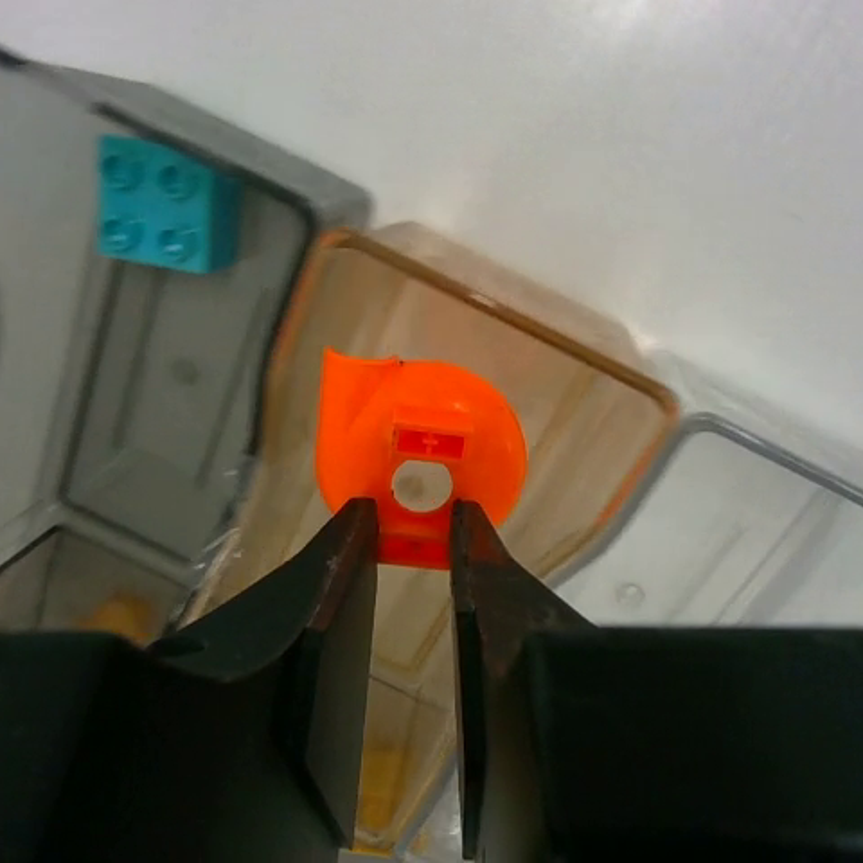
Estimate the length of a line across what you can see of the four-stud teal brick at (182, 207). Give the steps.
Physical span ≈ 3.6 cm
Edges: (100, 195), (240, 217)
Apparent span = √((240 − 100)² + (217 − 195)²) = 142 px
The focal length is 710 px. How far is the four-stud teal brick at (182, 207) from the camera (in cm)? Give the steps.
Depth = focal length × physical span ÷ apparent span = 710 × 3.6 ÷ 142 = 18.0 cm
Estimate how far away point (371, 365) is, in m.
0.136
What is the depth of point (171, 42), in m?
0.186
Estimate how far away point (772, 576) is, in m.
0.218
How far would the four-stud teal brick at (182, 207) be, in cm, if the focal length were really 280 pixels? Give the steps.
Depth = focal length × physical span ÷ apparent span = 280 × 3.6 ÷ 142 = 7.1 cm
